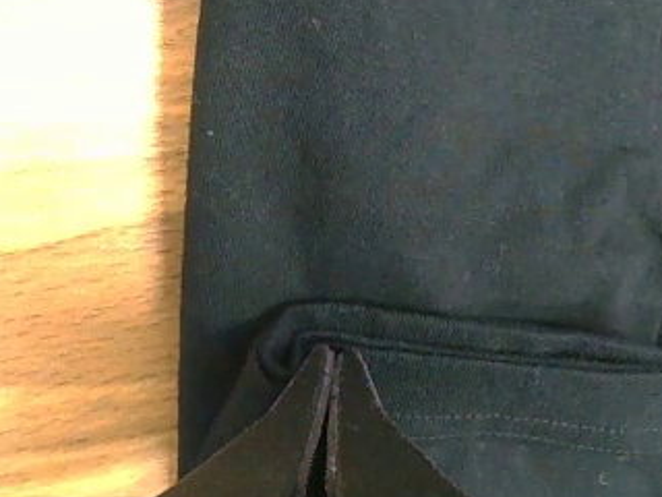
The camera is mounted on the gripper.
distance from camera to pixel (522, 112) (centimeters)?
15 centimeters
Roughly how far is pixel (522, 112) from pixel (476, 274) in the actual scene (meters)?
0.03 meters
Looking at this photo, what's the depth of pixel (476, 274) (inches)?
6 inches
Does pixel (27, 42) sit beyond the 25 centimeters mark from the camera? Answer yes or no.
No
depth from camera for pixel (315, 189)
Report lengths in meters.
0.14 meters
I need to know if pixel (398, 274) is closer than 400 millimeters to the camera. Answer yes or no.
Yes
